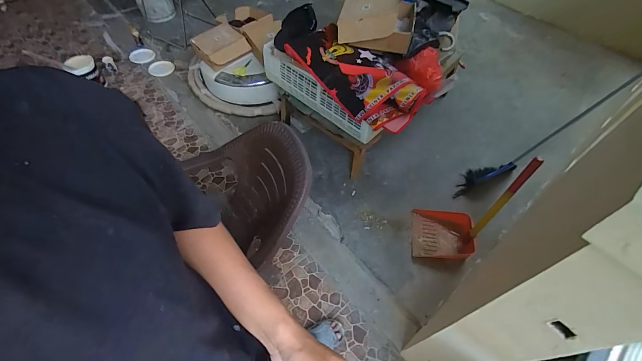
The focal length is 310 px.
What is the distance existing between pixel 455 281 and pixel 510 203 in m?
0.659

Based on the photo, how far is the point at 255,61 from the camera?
6.171 feet

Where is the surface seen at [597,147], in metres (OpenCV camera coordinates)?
(1.193, -0.145, 1.318)

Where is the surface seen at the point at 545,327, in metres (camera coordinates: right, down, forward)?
(0.395, 0.258, 0.538)

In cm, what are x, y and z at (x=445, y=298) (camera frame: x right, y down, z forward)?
(55.8, 52.7, 137.0)

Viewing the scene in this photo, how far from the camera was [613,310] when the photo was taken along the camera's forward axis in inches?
16.52

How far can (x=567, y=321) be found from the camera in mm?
495

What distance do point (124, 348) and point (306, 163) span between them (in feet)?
2.812

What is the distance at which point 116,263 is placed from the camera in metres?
0.197

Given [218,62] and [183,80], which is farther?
[183,80]

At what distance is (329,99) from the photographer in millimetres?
1444

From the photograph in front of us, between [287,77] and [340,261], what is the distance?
97.2 centimetres

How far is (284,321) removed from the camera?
377 mm

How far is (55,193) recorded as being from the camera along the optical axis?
16.7cm

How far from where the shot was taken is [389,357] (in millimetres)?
1281

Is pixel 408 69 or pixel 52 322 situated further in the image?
pixel 408 69

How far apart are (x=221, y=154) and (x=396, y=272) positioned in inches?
37.95

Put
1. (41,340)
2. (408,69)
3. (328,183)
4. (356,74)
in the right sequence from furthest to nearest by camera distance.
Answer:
(328,183) → (408,69) → (356,74) → (41,340)

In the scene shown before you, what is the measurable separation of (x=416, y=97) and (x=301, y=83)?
0.581 metres

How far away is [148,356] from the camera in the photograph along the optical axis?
214mm

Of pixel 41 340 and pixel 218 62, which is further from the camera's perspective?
pixel 218 62

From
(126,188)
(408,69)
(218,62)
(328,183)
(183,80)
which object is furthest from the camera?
(183,80)

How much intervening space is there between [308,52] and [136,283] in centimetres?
130.4
